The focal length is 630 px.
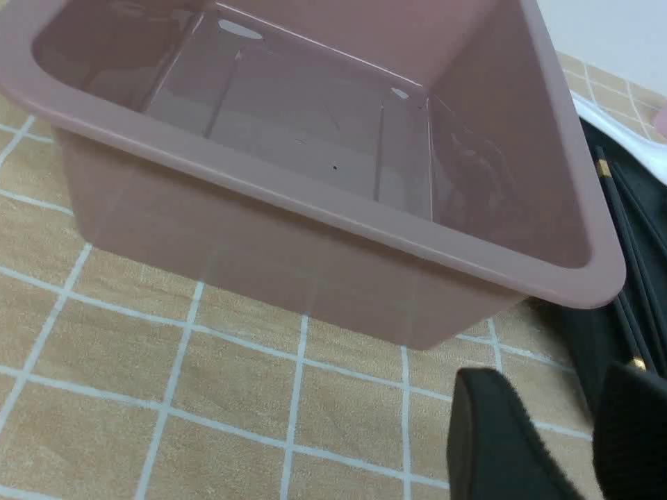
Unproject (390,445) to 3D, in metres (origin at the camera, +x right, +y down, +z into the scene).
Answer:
(0.023, 0.079, 0.254)

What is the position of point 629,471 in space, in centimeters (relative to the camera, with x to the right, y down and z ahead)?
(4.8, 3.6, 10.4)

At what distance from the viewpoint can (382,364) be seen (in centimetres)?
28.2

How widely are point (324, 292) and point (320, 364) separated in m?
0.032

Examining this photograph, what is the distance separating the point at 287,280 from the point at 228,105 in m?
0.148

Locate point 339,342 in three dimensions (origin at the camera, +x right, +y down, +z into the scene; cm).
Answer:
(0.3, 4.2, 28.0)

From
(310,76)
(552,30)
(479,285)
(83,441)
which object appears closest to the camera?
(83,441)

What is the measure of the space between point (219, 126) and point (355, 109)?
0.347ft

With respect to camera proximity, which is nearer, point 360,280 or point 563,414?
point 360,280

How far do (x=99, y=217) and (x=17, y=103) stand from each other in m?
0.069

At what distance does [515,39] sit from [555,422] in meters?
0.213

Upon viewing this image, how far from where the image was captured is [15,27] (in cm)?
19.0

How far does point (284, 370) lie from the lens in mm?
257

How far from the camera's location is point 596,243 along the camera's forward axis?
0.239 metres

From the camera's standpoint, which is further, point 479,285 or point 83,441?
point 479,285

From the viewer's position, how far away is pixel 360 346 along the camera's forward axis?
0.928 ft

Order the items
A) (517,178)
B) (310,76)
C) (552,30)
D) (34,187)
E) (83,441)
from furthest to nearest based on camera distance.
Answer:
(552,30), (310,76), (517,178), (34,187), (83,441)

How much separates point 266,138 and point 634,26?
411mm

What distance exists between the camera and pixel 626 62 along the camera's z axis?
0.612 meters

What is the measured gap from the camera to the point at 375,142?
0.397 meters

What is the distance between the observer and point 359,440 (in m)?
0.249

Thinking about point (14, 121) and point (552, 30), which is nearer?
point (14, 121)

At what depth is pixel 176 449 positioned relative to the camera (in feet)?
0.707
